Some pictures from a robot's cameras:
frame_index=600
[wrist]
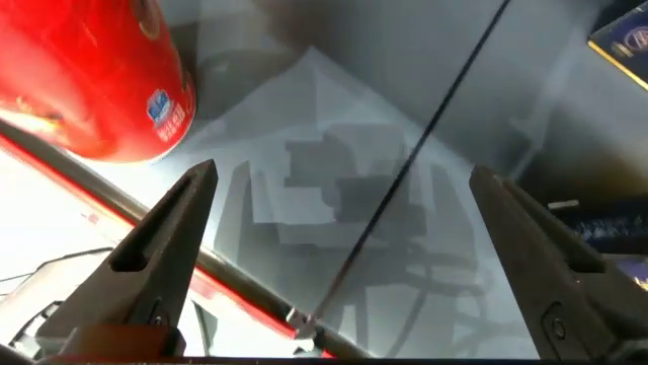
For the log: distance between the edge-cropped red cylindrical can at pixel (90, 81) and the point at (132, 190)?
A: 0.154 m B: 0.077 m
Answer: B
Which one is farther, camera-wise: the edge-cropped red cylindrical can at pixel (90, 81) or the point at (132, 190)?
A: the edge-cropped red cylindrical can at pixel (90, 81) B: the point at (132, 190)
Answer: B
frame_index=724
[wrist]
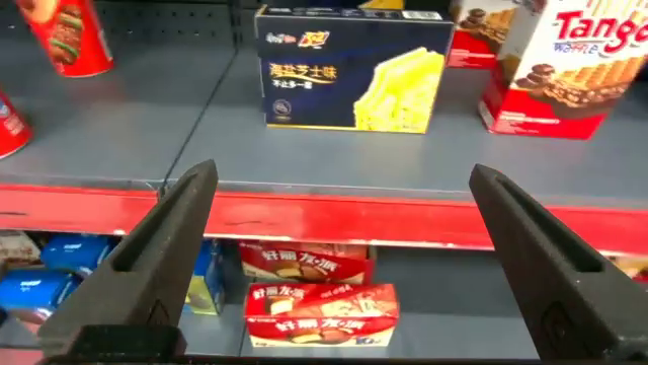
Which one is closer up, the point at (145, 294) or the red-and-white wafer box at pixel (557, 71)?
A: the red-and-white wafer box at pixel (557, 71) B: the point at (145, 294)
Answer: B
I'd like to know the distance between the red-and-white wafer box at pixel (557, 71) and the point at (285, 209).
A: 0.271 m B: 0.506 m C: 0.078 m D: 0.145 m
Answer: A
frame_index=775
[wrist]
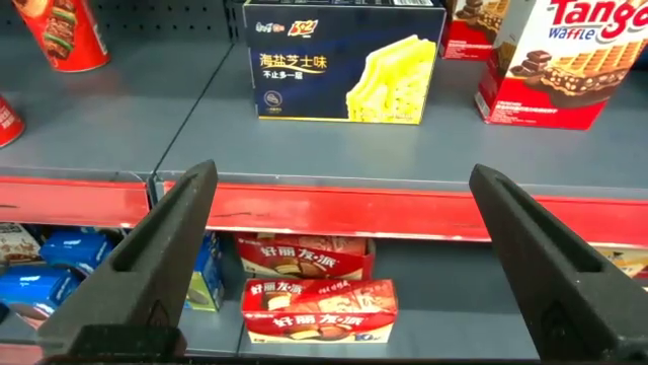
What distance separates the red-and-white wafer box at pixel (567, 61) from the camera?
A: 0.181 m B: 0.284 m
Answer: B
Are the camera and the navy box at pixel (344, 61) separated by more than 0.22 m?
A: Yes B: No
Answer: A
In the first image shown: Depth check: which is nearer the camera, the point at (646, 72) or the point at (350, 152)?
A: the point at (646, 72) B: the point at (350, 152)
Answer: B
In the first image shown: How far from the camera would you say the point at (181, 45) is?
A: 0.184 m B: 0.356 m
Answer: A
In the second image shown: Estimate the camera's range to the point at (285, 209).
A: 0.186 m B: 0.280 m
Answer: B
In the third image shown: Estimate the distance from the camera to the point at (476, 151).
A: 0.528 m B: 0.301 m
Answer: B
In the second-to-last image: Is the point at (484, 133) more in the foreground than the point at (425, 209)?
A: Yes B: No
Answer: B
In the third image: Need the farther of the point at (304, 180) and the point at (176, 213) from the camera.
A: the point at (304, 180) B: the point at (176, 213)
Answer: A
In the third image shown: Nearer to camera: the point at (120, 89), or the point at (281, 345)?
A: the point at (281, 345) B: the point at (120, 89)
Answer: B
